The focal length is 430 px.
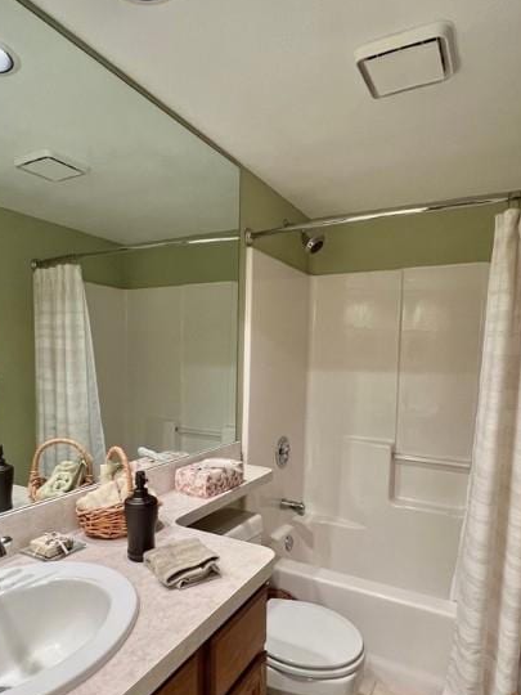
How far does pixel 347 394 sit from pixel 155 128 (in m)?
1.76

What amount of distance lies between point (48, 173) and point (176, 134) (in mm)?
582

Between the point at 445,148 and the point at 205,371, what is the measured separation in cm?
134

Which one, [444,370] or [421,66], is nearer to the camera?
[421,66]

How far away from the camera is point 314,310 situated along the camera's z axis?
2.81 metres

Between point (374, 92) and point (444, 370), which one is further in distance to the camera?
point (444, 370)

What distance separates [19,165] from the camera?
1.19 m

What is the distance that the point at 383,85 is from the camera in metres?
1.49

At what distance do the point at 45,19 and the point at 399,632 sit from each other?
97.2 inches

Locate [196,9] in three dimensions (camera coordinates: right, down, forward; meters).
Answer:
(-0.17, -0.82, 1.18)

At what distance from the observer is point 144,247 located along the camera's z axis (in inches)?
64.2

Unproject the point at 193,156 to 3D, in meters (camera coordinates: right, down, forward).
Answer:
(-0.27, -0.73, 1.80)

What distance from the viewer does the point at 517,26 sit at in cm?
128

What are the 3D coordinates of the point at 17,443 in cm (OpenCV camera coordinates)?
(-66, 26, 111)

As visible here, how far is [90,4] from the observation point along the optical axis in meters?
1.15

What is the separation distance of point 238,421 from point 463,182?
1.57 meters

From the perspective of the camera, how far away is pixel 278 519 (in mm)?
2317

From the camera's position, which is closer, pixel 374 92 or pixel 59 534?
pixel 59 534

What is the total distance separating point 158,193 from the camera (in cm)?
175

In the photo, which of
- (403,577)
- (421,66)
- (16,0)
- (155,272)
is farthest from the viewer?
(403,577)

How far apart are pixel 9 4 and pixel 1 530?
1284 mm

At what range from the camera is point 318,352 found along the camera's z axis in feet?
9.11

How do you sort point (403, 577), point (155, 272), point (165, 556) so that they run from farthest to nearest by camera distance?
point (403, 577)
point (155, 272)
point (165, 556)
